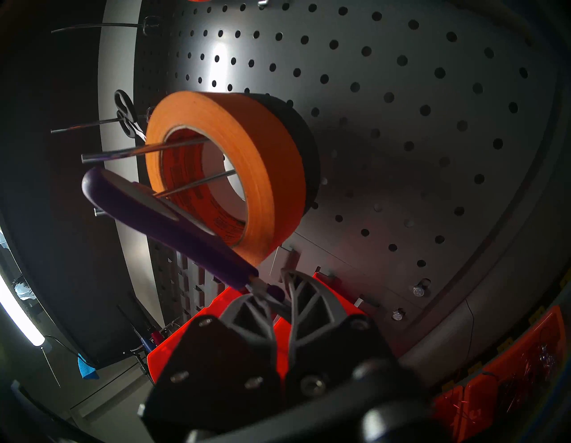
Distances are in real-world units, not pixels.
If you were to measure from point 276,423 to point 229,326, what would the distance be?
0.042 m

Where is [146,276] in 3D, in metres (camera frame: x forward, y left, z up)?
(0.620, 0.410, -0.174)

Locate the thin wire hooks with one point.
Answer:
(142, 150)

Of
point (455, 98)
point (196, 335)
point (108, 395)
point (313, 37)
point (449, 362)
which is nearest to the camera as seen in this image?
point (196, 335)

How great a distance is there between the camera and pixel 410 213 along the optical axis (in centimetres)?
15.6

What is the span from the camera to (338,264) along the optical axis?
0.210 m

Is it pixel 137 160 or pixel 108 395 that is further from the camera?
pixel 108 395

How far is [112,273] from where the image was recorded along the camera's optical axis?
65.6 centimetres

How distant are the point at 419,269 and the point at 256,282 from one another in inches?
5.43

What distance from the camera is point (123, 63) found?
0.320 m

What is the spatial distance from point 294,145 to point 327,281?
0.146 m

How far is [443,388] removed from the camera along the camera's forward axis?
0.176 m

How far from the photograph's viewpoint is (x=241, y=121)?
0.103 metres

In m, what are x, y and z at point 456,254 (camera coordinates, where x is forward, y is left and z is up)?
(0.145, -0.130, -0.026)

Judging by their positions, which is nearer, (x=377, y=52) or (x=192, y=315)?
(x=377, y=52)

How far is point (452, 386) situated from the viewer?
15.2 cm

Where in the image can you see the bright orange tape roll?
[235, 173]

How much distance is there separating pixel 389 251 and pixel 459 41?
157mm

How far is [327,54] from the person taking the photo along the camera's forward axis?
0.147 meters
